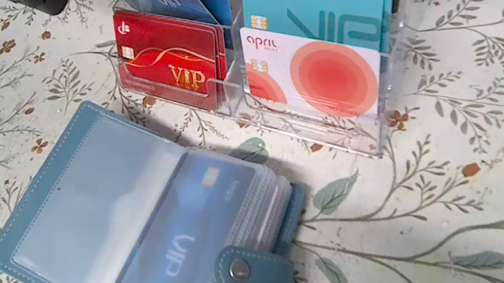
Considering the gripper fingers open to 10 cm, is the red card seen at 174,55 narrow enough to fit between them?
A) No
B) Yes
-> B) Yes
Keeping the camera still, which direction would the red card seen at 174,55 have to move to be centred left-to-right in the image? Select left or right.
A) left
B) right
-> B) right
Compared to the red card seen at 174,55, which way vertically is the blue credit card seen at 164,282 in the image, down or up?
A) up
B) down
-> B) down
